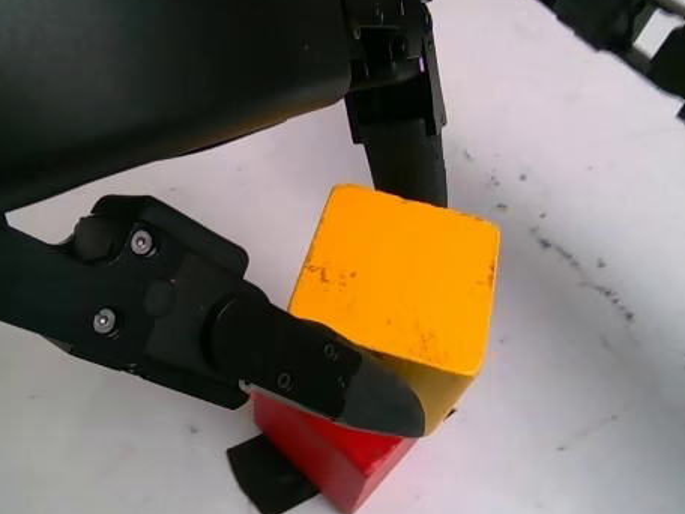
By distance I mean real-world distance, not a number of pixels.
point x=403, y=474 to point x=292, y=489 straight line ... 44 millimetres.
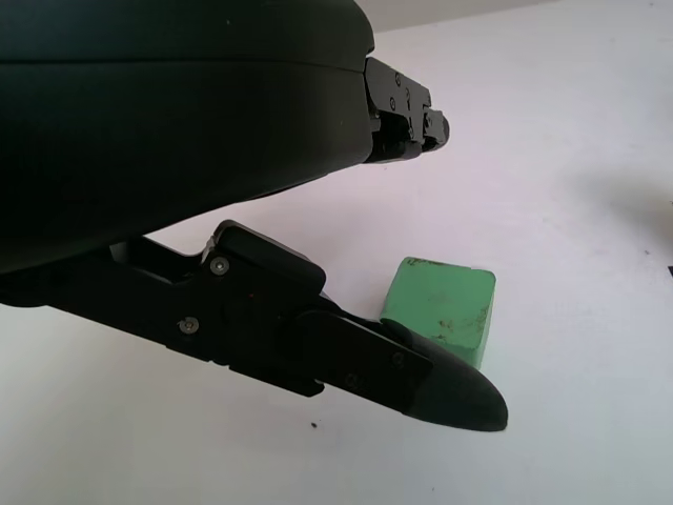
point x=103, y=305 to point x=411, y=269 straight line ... 161 millimetres.
